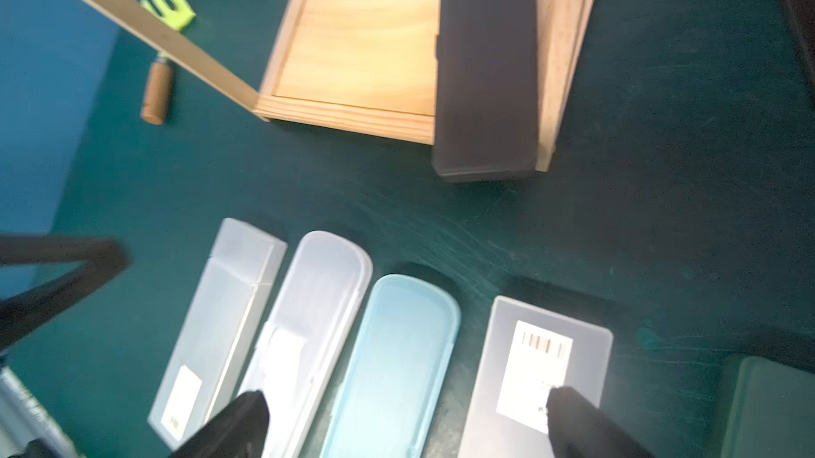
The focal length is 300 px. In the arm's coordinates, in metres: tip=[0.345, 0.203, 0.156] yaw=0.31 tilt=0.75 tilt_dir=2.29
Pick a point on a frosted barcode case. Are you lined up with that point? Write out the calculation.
Frosted barcode case: pixel (307, 326)
Where the gripper would land, going straight down: (469, 354)
Error right in the picture ≈ -0.143 m
Error up in the picture ≈ 0.015 m
Picture right, in the arm's axes = (cos(yaw), sin(yaw)) = (cos(0.31), sin(0.31)) = (0.952, 0.305)
Picture up, in the arm's axes = (-sin(yaw), cos(yaw)) = (-0.305, 0.952)
Move = error right · picture right + error up · picture up = -0.143 · (0.952, 0.305) + 0.015 · (-0.305, 0.952) = (-0.141, -0.029) m
New position = tip + move = (0.345, 0.203) + (-0.141, -0.029) = (0.204, 0.174) m
Length of the move = √((-0.141)² + (-0.029)²) = 0.144 m
Lined up (within 0.02 m)? 0.144 ≥ 0.02, so no
